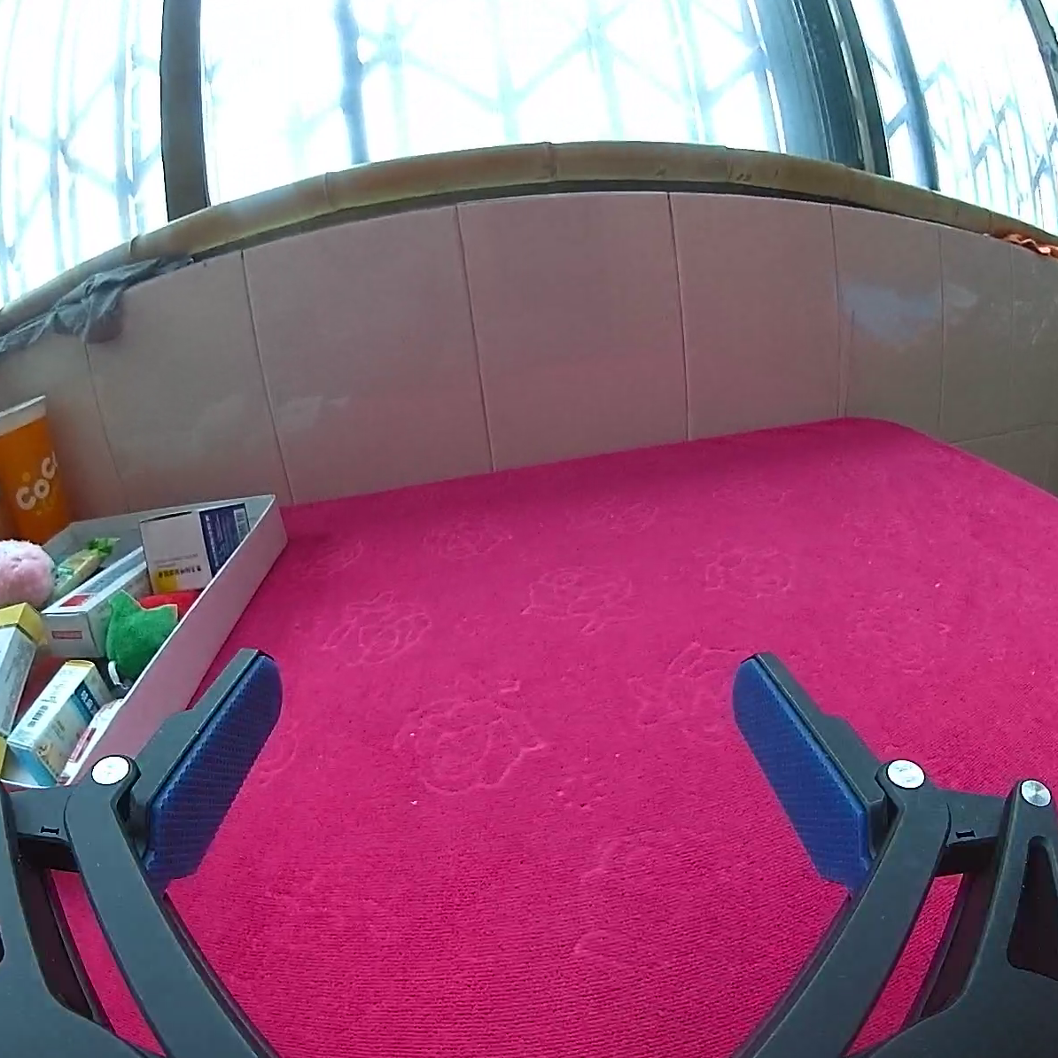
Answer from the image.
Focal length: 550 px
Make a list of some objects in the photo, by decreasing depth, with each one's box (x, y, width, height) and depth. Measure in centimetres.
yellow and white box: [139, 502, 111, 91]; 29.8 cm
green plush toy: [105, 592, 74, 91]; 22.7 cm
yellow and white box: [42, 549, 106, 109]; 22.4 cm

